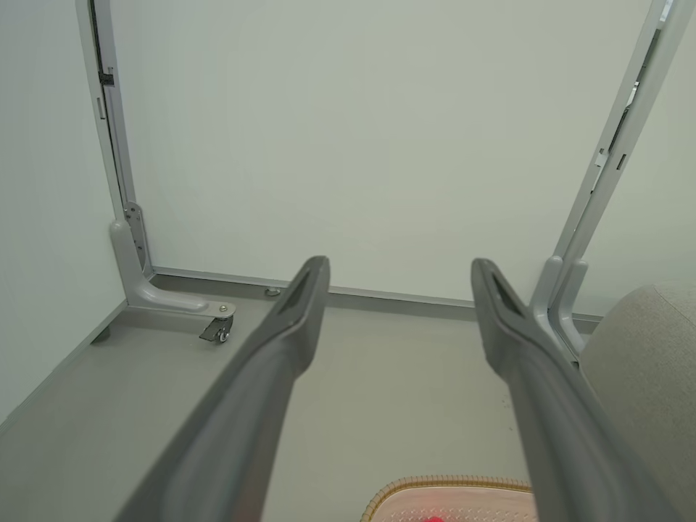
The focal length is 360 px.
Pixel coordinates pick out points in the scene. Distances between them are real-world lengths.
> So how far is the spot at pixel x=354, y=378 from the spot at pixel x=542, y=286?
Approximately 51.0 centimetres
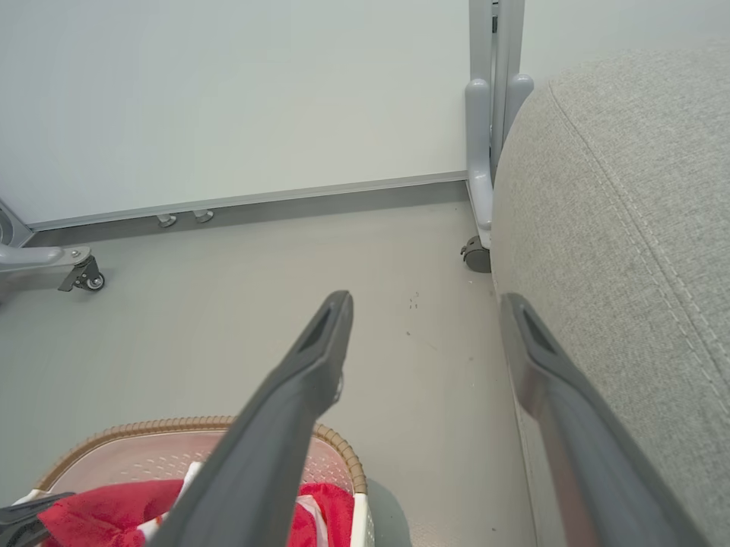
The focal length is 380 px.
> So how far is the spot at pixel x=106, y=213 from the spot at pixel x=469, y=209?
Approximately 74.0 centimetres
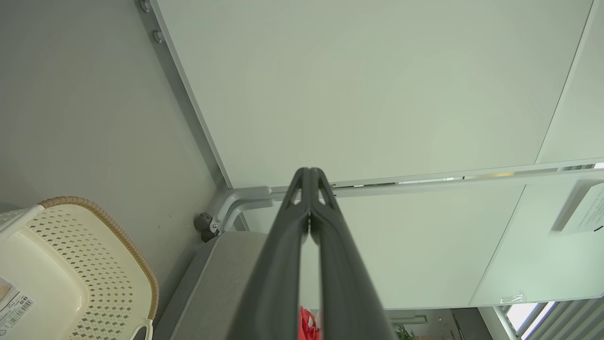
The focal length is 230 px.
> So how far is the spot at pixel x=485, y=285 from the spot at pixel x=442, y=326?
Approximately 417.3 centimetres
